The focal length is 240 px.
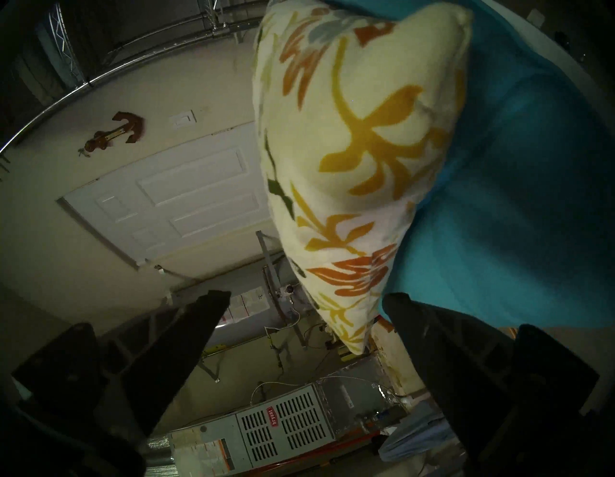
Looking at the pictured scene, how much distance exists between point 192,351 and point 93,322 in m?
2.928

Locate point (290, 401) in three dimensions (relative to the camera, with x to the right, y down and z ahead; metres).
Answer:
(-0.090, 0.965, 1.279)

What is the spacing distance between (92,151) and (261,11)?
3.193 ft

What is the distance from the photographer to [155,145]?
107.0 cm

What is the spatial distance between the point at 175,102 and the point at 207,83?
172 mm

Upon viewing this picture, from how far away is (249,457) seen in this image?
3.685ft

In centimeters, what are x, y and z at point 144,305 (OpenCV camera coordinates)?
(-154.8, 66.2, 207.1)

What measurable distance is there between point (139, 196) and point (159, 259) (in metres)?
0.634

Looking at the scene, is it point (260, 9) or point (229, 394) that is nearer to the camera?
point (260, 9)

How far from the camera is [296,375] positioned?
75.13 inches

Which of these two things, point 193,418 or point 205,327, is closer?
point 205,327

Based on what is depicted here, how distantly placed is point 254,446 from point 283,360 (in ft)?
2.782

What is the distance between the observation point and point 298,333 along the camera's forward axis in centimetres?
204.0

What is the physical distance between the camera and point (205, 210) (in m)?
1.564

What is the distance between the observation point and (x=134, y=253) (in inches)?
63.14

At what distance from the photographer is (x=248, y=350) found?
2.063 metres

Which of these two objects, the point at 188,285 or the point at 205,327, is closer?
the point at 205,327

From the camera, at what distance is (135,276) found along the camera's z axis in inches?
68.17

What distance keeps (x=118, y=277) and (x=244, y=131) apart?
1511 mm

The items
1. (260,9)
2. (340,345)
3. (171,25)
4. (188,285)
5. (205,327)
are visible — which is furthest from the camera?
(188,285)

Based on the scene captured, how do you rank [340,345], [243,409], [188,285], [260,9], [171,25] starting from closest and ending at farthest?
[171,25]
[260,9]
[243,409]
[340,345]
[188,285]

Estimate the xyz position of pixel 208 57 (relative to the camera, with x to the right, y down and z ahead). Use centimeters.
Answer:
(-40.9, -75.5, 86.6)

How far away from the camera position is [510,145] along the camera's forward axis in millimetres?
106
